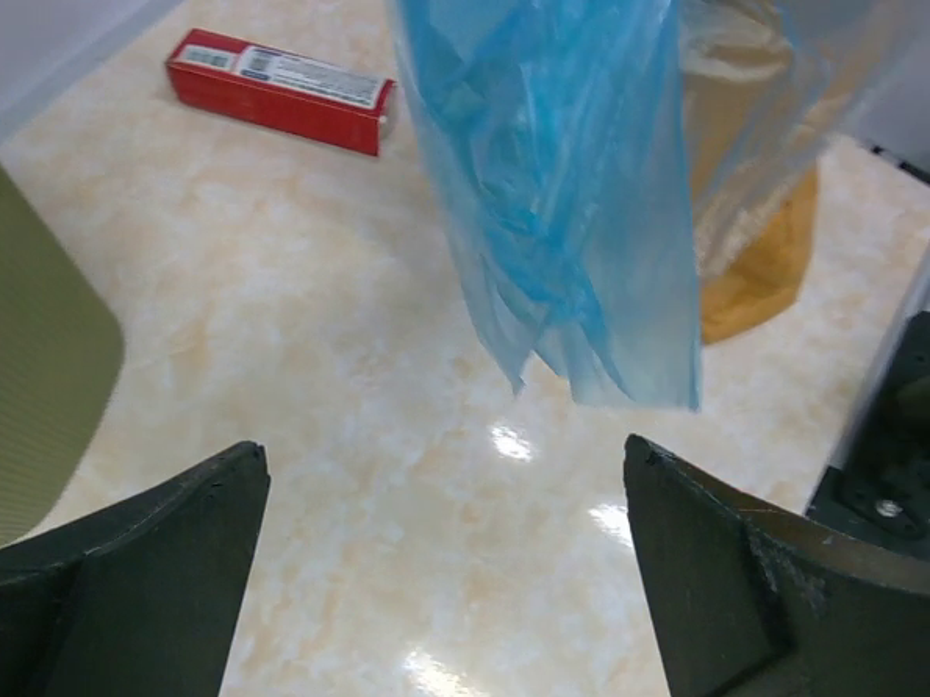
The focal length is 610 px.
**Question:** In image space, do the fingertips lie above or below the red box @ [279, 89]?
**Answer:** below

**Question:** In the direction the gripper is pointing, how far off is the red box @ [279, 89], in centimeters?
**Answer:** 41.5

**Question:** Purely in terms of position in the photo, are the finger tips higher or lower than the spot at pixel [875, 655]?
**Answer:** higher

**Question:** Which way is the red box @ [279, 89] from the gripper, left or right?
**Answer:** left

